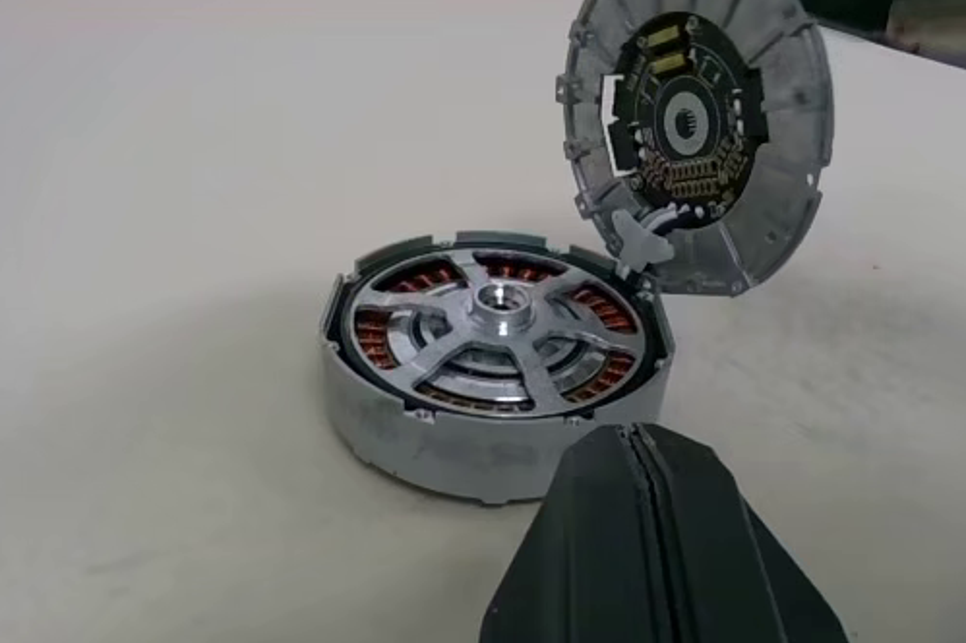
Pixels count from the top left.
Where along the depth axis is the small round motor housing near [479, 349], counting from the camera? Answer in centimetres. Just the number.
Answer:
19.2
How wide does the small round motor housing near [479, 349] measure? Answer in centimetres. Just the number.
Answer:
8.7
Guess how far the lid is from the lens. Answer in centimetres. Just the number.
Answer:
17.3
